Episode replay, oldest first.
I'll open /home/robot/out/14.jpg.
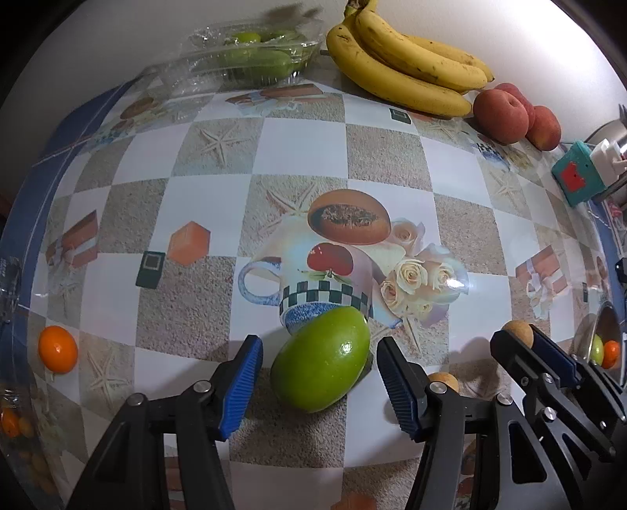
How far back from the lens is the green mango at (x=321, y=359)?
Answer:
The green mango at (x=321, y=359) sits about 0.093 metres away.
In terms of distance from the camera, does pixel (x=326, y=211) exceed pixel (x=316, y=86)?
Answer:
No
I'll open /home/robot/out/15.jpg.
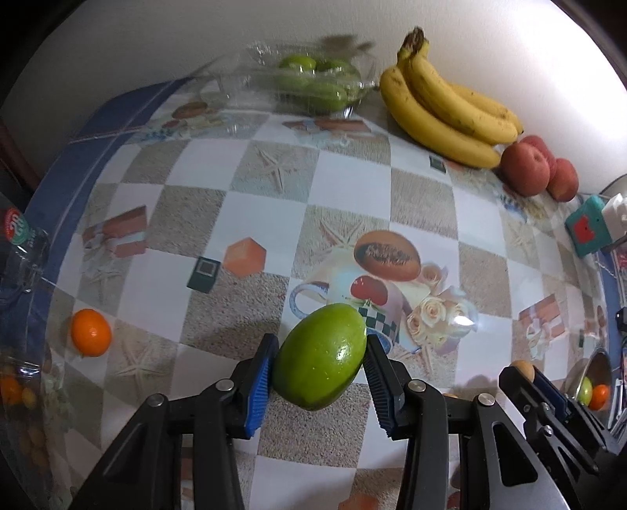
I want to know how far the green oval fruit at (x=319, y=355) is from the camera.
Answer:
0.093 metres, roughly.
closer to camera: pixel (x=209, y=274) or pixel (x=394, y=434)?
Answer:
That would be pixel (x=394, y=434).
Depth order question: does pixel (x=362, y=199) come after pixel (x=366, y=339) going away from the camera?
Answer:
Yes
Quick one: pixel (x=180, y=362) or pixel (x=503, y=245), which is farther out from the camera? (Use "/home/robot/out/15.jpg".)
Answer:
Probably pixel (x=503, y=245).
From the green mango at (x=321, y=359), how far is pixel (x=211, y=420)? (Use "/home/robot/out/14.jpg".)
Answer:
Just about 0.049 metres.
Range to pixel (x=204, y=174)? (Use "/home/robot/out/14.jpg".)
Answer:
It's roughly 0.149 metres from the lens.
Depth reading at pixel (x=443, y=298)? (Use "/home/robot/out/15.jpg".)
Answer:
About 0.166 metres.
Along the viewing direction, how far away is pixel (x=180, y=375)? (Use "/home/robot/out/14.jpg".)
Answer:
Roughly 0.116 metres.
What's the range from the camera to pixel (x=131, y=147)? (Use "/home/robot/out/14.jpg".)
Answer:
0.152 metres from the camera.
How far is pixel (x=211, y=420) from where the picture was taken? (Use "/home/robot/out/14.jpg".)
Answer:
Looks like 0.060 metres.
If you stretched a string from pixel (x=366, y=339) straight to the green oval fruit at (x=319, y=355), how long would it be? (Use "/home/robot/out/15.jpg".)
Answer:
They're about 0.026 metres apart.
